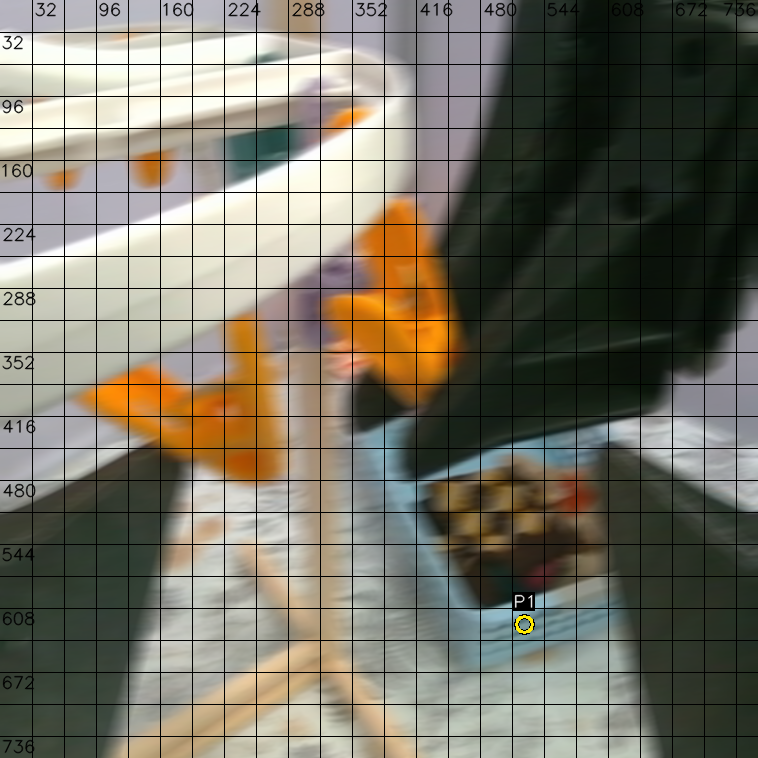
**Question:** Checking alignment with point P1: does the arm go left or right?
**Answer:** right

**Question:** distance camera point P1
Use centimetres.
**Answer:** 53.0cm

